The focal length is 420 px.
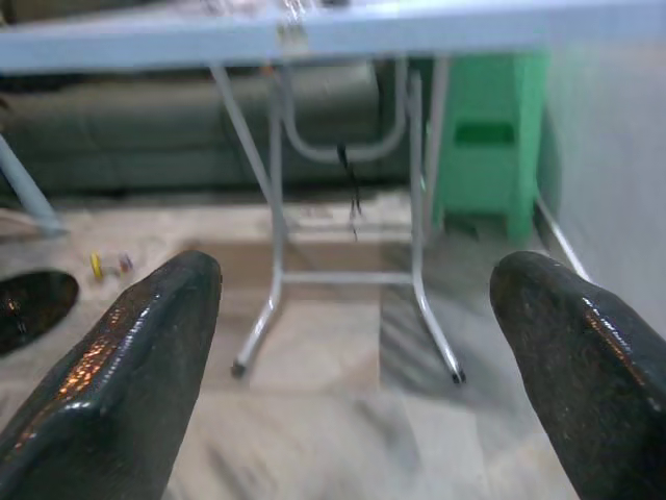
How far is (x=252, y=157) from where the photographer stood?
3.080ft

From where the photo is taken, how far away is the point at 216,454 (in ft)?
2.76

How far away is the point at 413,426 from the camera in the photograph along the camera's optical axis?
84.9cm

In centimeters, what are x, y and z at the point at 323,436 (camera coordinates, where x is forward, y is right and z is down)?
(84.9, -1.9, 39.1)

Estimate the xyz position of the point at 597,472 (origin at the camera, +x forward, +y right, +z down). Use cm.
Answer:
(6.8, 4.3, 3.7)

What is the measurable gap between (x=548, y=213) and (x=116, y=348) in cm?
136.7

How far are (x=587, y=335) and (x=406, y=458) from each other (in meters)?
0.84

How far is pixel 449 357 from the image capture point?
92.1 cm

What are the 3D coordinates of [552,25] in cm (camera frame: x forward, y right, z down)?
(43.6, 22.5, -22.0)

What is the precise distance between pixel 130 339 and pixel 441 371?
37.85 inches

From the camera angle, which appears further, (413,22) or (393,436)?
(393,436)

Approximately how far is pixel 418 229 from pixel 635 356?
933mm

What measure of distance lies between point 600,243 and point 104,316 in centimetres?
111.3

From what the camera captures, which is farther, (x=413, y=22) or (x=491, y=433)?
(x=491, y=433)

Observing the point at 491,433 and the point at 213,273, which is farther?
the point at 491,433

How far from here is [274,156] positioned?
3.249 ft

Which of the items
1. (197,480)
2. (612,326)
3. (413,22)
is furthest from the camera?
(197,480)

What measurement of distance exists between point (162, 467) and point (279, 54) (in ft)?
1.57

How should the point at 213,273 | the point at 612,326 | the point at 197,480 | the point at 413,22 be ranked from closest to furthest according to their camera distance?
the point at 612,326 → the point at 213,273 → the point at 413,22 → the point at 197,480

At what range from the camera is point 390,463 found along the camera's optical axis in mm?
801

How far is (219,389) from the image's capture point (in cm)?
96.0

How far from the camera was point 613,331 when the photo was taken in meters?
0.07

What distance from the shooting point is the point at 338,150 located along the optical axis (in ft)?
3.19
